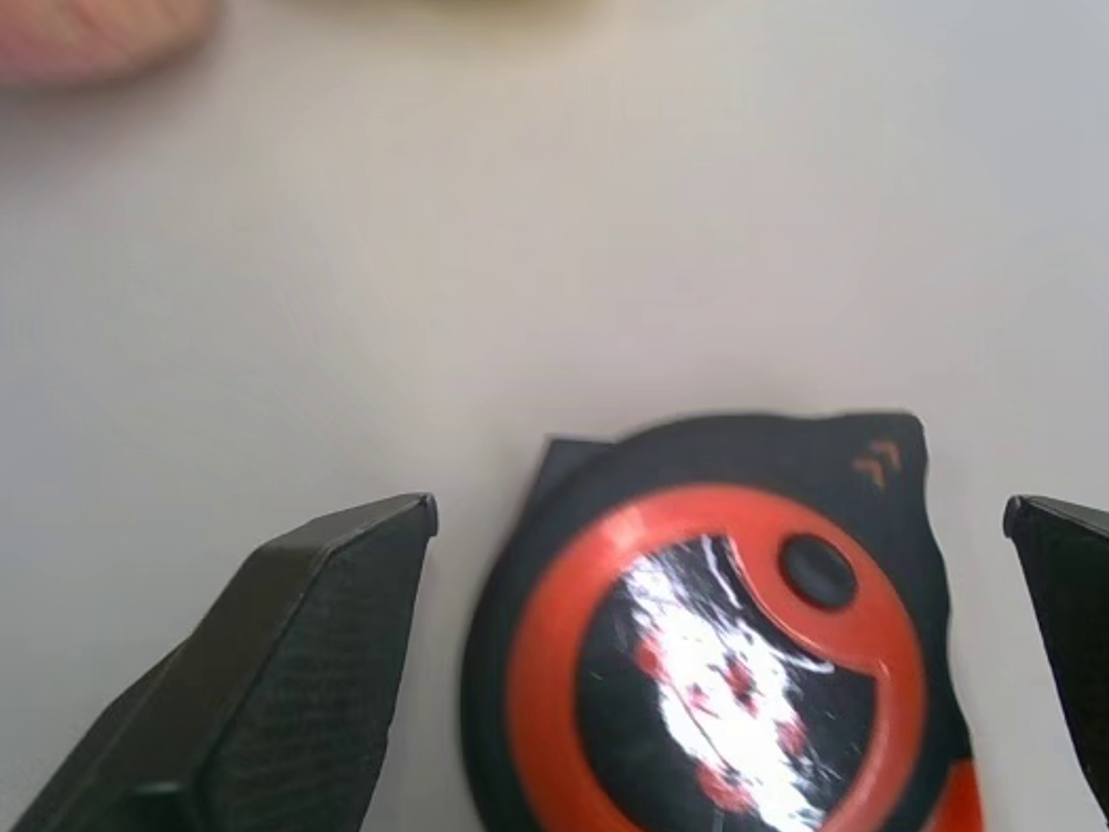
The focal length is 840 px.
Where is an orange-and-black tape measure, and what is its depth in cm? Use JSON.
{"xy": [715, 733], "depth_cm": 8.8}
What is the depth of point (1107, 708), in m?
0.079
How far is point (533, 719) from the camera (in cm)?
8.8
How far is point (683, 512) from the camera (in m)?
0.096
